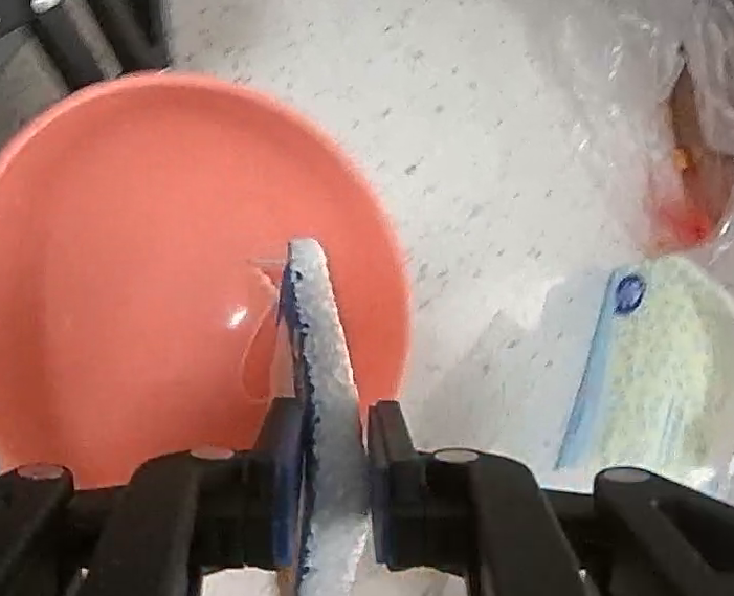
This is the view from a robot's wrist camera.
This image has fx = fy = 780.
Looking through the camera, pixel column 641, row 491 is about 8.7 centimeters away.
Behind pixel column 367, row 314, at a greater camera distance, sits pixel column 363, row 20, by 10.2 centimeters.
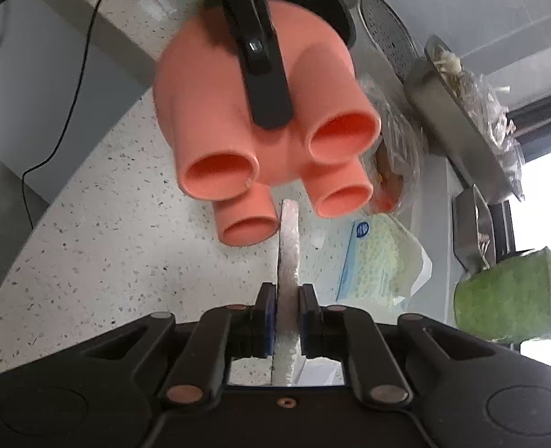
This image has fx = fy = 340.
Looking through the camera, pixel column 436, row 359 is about 6.4 centimeters away.
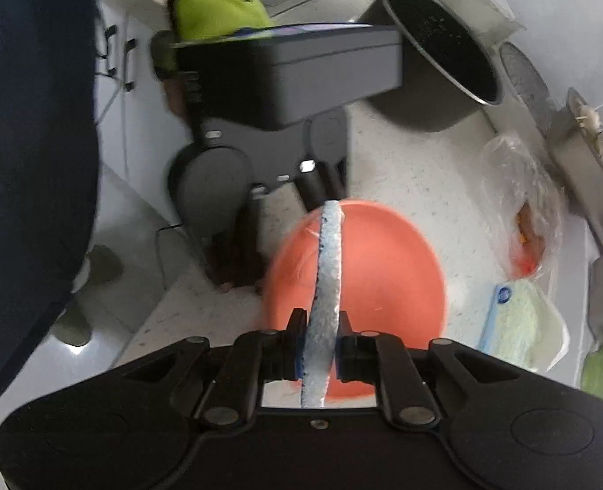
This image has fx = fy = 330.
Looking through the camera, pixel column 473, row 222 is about 39.3 centimeters away.
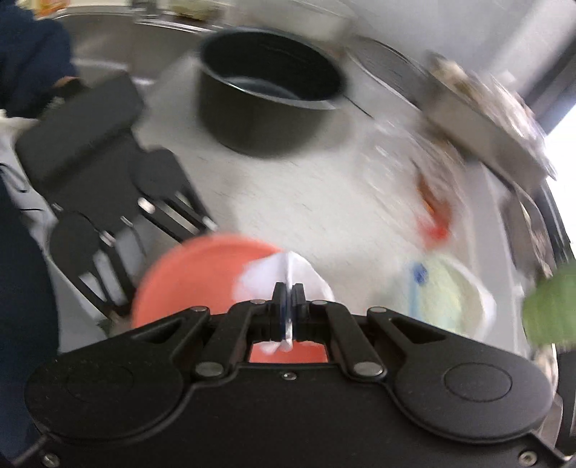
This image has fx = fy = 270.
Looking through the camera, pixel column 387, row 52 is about 49.0 centimeters away.
